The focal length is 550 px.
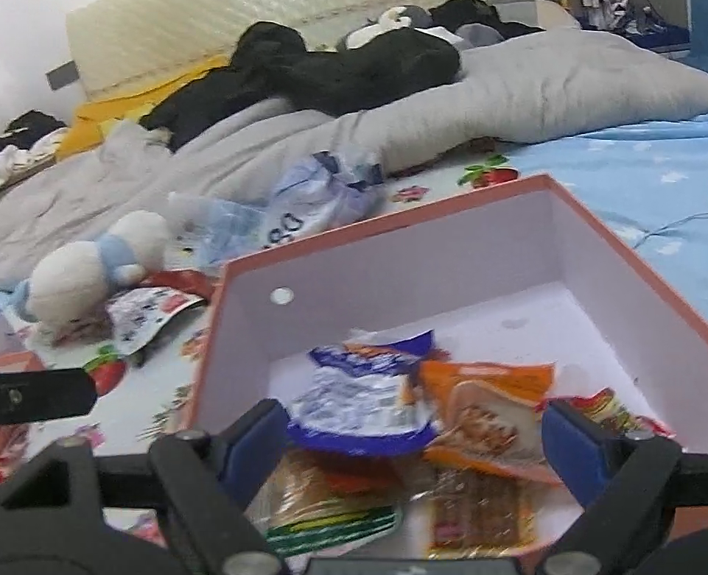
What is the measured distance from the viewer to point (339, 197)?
0.68 m

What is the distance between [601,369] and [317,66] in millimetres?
836

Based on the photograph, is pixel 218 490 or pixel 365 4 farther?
pixel 365 4

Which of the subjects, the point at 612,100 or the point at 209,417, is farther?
the point at 612,100

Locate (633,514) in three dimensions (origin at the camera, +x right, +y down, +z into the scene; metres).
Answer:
(0.037, 0.031, 0.062)

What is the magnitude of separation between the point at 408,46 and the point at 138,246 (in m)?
0.63

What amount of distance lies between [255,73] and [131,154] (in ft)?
1.07

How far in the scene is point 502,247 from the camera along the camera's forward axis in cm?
49.3

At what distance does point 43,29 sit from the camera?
73.81 inches

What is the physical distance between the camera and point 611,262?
36.4 cm

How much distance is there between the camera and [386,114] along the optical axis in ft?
2.71

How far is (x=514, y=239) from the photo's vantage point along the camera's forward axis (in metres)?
0.49

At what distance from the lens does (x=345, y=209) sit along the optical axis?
2.248 ft

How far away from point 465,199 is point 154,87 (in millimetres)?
1798

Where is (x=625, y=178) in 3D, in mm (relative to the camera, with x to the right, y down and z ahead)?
(352, -144, 641)

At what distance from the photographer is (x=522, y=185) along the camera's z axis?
1.524 ft

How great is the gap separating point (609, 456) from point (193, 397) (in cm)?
29.4

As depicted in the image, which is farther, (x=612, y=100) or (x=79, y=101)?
(x=79, y=101)

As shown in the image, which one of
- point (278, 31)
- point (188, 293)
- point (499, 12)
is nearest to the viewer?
point (188, 293)

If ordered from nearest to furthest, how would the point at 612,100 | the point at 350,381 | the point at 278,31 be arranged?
the point at 350,381 < the point at 612,100 < the point at 278,31

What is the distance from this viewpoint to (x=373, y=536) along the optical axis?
1.047 feet

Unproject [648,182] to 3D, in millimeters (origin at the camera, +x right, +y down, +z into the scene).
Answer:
(373, -135, 614)

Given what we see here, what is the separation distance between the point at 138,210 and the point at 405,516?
2.081 ft
